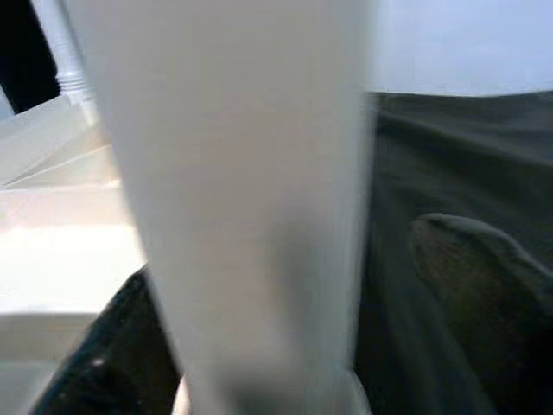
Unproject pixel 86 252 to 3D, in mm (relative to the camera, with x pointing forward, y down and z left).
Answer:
(243, 34, 133)

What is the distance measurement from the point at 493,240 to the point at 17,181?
34.6cm

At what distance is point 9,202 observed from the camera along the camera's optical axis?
0.265 meters

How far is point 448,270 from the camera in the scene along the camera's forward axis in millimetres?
78

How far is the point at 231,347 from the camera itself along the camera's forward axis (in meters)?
0.060

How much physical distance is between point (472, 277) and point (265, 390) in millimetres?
46

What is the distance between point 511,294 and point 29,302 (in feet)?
0.778

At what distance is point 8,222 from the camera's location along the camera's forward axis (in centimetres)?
25.8

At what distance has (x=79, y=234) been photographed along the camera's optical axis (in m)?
0.259

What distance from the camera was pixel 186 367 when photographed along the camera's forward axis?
0.064 meters

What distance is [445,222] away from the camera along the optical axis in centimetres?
8.4

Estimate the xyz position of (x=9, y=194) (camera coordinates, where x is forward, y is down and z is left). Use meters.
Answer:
(0.270, -0.007, 0.209)

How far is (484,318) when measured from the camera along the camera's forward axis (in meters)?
0.067

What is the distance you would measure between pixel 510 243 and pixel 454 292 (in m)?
0.016

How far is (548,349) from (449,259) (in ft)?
0.079

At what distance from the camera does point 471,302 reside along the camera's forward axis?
0.070 meters

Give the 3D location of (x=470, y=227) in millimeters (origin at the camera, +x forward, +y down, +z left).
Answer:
(74, 5, -41)
